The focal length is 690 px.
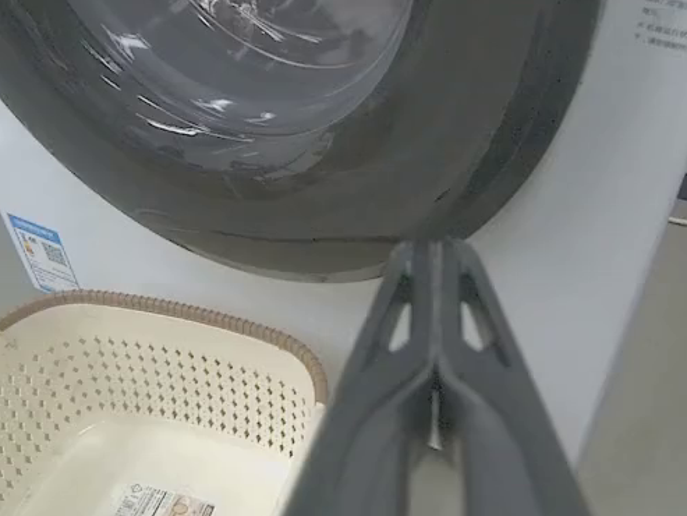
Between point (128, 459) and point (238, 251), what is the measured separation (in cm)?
28.1

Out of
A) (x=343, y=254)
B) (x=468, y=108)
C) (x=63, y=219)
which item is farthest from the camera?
(x=63, y=219)

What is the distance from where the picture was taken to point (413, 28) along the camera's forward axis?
0.346 m

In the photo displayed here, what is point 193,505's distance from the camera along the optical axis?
62.9 centimetres

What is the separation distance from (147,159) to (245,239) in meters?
0.093

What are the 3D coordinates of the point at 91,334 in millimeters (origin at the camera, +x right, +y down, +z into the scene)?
(-225, 68, 642)

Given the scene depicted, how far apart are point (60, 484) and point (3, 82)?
35.8 cm

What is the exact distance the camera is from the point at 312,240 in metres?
0.458

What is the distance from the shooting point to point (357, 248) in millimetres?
441

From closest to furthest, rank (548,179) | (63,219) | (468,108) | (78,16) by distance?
1. (468,108)
2. (548,179)
3. (78,16)
4. (63,219)

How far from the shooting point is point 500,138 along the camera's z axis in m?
0.333

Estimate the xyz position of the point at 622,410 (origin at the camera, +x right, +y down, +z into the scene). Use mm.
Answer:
(289, 160, 690)

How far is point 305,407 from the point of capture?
1.940ft

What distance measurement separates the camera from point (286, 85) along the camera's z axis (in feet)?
1.585

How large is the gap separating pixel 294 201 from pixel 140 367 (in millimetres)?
295

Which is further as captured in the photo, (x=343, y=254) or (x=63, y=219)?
(x=63, y=219)

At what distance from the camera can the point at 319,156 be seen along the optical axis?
1.400ft

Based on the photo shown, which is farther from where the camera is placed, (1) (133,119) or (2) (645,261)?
(1) (133,119)

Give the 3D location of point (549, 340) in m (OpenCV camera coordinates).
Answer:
(0.145, 0.059, 0.473)

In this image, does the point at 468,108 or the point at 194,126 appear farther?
the point at 194,126

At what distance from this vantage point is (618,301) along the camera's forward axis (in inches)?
16.61

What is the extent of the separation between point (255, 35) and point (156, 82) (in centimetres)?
8.8

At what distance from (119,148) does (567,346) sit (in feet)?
1.156
